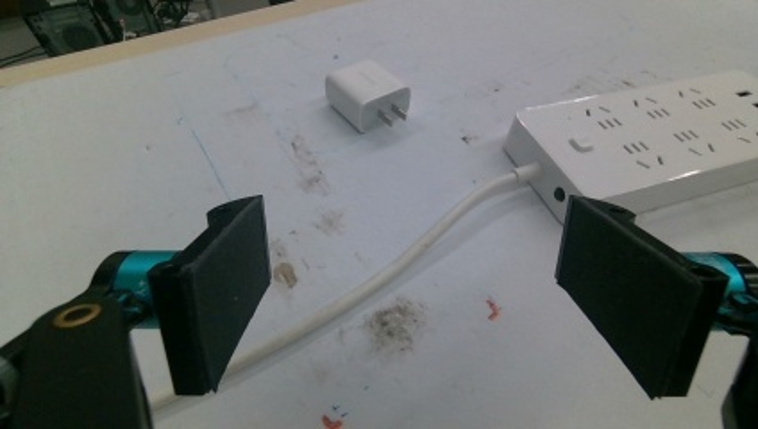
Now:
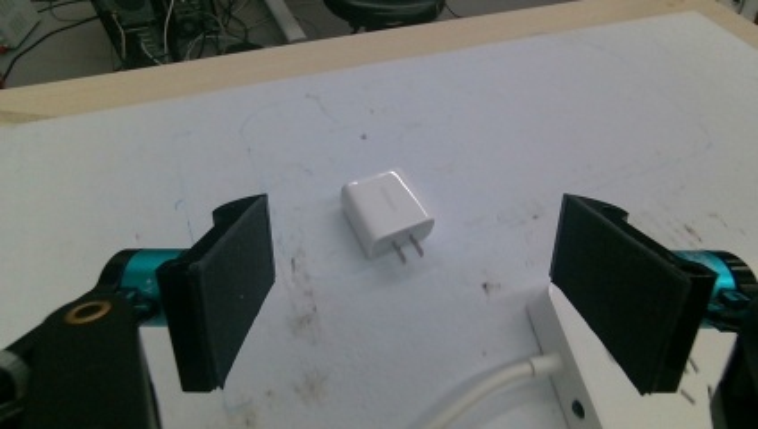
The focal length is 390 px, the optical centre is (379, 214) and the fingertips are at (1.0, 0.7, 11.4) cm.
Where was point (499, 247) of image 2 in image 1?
[470, 113]
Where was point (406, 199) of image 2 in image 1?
[383, 75]
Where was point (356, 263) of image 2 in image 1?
[349, 138]
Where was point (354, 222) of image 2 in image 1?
[341, 107]
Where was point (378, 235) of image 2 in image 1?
[363, 102]
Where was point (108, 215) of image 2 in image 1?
[117, 137]
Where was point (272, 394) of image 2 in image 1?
[296, 232]
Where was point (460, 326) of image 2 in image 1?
[449, 166]
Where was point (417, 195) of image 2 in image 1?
[391, 74]
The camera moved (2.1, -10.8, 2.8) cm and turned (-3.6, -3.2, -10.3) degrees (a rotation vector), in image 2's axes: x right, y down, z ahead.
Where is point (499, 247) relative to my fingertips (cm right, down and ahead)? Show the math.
In image 1: (470, 113)
Lens distortion: small
Corrected for the turn = (470, 113) rotated by (3.6, 3.2, 10.3) degrees = (515, 105)
Shift in y = 105 - 247 = -142 px
Pixels from centre = 105 - 214 = -109 px
Depth = (focal length · move down - pixels from centre · move ahead) / shift = (390 · (-10.8) - (-109) · 2.8) / (-142) = (-4212 - (-305.2)) / (-142) = -3906.8 / (-142) = 27.5 cm
Right of the camera = (x - centre x) · depth / focal length = (499 - 379) · 27.5 / 390 = 8.5 cm
Down from the camera = (y - centre y) · depth / focal length = (247 - 214) · 27.5 / 390 = 2.3 cm
From the fingertips = (right, down, depth) - fingertips = (8.5, 2.3, 27.5) - (1.0, 0.7, 11.4) = (7.5, 1.6, 16.1) cm
Between the fingers? no
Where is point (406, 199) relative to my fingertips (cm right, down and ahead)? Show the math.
In image 1: (383, 75)
Lens distortion: small
Corrected for the turn = (383, 75) rotated by (3.6, 3.2, 10.3) degrees = (433, 51)
Shift in y = 51 - 199 = -148 px
Pixels from centre = 51 - 214 = -163 px
Depth = (focal length · move down - pixels from centre · move ahead) / shift = (390 · (-10.8) - (-163) · 2.8) / (-148) = (-4212 - (-456.4)) / (-148) = -3755.6 / (-148) = 25.4 cm
Right of the camera = (x - centre x) · depth / focal length = (406 - 379) · 25.4 / 390 = 1.8 cm
Down from the camera = (y - centre y) · depth / focal length = (199 - 214) · 25.4 / 390 = -1.0 cm
From the fingertips = (right, down, depth) - fingertips = (1.8, -1.0, 25.4) - (1.0, 0.7, 11.4) = (0.8, -1.7, 14.0) cm
Between the fingers? no
